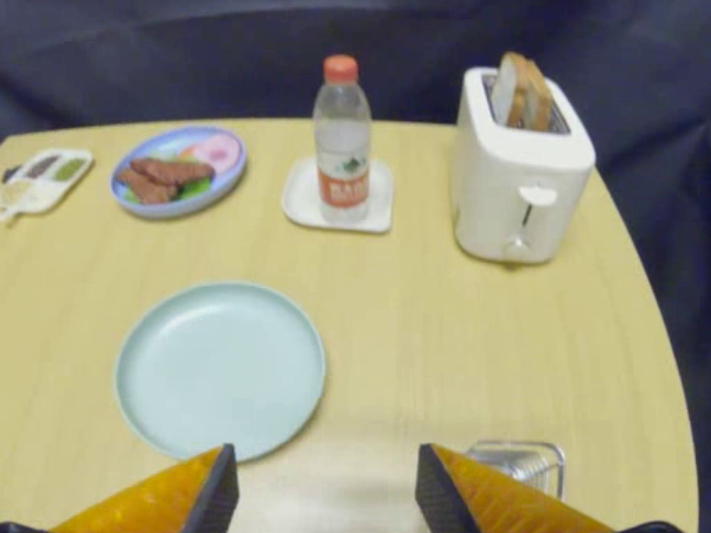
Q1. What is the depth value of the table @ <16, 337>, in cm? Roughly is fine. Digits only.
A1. 42

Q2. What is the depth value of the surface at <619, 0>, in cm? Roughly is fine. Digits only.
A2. 55

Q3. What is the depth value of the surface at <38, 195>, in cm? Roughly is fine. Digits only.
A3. 57

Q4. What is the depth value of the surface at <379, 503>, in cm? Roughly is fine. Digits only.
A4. 33

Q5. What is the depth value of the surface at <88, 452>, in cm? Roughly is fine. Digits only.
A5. 34

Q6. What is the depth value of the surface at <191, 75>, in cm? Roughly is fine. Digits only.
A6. 74

